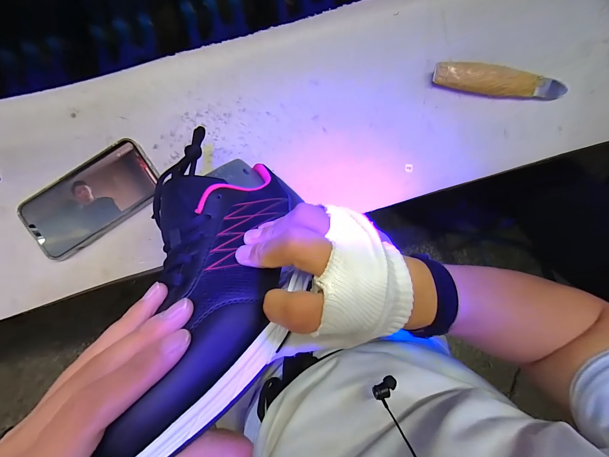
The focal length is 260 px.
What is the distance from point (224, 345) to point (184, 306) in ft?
0.104

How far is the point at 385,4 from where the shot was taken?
13.18 inches

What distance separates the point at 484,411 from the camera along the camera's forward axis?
0.226m

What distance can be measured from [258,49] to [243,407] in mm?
515

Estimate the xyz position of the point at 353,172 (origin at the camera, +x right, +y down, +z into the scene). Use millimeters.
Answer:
(63, -73, 341)

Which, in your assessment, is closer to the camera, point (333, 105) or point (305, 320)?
point (305, 320)

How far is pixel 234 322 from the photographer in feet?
0.521

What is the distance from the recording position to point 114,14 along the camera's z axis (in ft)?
1.277

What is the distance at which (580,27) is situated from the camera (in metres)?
0.341

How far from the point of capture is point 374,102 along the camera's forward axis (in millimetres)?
336

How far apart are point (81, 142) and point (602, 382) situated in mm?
563

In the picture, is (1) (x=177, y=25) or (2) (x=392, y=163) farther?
(1) (x=177, y=25)

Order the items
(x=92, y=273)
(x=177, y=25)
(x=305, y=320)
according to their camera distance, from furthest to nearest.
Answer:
(x=177, y=25) > (x=92, y=273) > (x=305, y=320)

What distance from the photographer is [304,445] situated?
0.254m

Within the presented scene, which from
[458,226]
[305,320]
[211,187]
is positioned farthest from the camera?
[458,226]

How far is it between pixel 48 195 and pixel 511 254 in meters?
1.248

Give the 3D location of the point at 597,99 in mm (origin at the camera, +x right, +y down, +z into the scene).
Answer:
(392, -173, 351)

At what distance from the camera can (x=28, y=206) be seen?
0.315m

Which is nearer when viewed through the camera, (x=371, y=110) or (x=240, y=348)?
(x=240, y=348)

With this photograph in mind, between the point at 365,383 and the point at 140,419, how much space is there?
22.2 centimetres

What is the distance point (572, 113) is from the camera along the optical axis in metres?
0.338

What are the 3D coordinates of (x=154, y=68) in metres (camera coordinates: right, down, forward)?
(-0.189, -0.202, 0.331)
